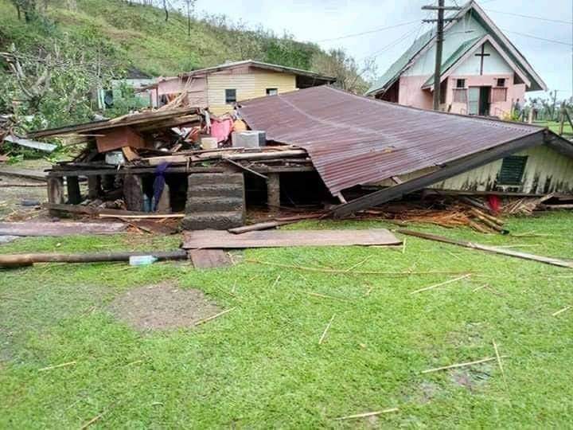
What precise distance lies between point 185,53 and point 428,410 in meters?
42.4

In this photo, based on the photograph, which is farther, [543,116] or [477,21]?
[543,116]

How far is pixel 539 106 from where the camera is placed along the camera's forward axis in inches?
1134

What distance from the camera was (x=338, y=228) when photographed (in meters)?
5.09

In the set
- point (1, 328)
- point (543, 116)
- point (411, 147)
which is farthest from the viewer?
point (543, 116)

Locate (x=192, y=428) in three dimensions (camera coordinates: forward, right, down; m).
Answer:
(2.02, -0.44, 1.00)

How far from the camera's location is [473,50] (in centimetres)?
2098

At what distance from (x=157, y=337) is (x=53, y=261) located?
1824mm

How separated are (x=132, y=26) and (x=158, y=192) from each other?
4285 centimetres

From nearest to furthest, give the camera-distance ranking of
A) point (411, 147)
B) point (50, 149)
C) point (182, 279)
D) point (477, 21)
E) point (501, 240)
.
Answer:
point (182, 279)
point (501, 240)
point (411, 147)
point (50, 149)
point (477, 21)

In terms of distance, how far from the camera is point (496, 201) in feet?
19.6

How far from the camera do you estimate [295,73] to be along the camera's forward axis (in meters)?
21.8

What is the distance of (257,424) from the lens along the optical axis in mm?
2051

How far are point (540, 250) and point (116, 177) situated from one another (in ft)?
21.6

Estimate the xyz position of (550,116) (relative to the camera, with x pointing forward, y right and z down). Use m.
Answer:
(26.91, 16.46, -6.13)

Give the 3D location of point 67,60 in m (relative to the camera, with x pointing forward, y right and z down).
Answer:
(14.49, -7.37, -5.17)

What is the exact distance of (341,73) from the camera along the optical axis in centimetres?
3359

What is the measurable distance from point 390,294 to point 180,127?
18.4 feet

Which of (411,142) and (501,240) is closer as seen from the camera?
(501,240)

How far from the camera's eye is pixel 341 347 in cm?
265

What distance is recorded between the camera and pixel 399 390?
228 cm

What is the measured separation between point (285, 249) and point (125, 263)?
1.54 m

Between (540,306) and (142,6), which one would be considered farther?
(142,6)
